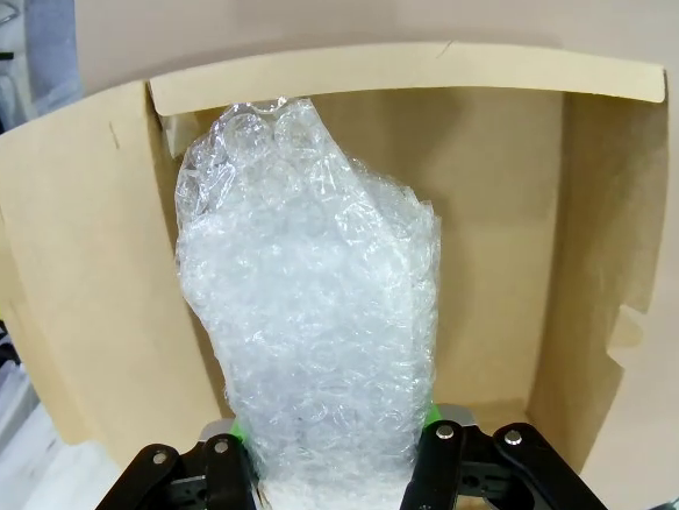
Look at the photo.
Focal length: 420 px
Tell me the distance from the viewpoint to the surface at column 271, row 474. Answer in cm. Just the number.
10.9
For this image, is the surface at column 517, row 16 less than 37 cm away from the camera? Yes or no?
Yes
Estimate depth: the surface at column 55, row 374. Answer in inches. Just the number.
9.6
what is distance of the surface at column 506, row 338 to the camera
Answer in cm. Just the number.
25.3
